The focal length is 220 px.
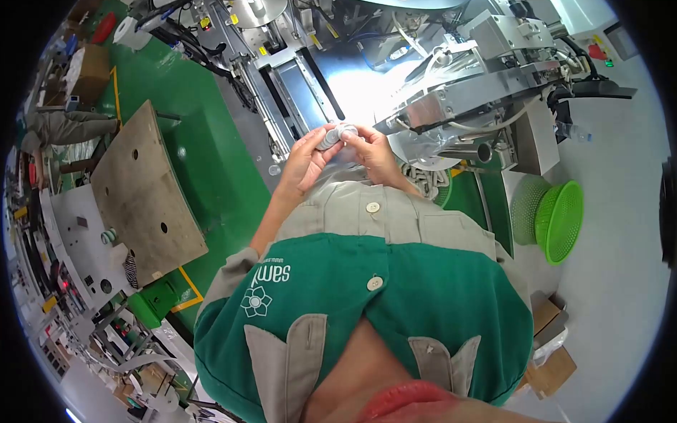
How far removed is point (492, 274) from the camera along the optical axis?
0.203 metres

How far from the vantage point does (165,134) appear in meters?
1.441

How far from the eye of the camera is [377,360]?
0.150m

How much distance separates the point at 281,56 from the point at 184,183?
1385 mm

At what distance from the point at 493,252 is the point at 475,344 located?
0.135 meters

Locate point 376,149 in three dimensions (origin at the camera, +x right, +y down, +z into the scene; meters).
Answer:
(0.067, -0.108, 0.371)

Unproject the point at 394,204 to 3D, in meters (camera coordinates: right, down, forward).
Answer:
(0.066, -0.009, 0.258)

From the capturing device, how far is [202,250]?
112.0cm

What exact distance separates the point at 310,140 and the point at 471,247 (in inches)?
11.94

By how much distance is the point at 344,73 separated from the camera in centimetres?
57.8

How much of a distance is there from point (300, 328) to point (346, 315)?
36 millimetres

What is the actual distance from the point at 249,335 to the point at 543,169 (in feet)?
1.538

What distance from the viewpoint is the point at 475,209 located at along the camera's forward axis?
4.782ft

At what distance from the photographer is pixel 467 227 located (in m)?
0.241

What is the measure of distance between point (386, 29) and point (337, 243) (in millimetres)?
654

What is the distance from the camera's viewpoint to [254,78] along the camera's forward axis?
551mm

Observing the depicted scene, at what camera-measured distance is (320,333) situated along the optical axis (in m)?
0.139

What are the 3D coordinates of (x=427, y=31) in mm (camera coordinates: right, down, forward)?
(395, -804, 678)
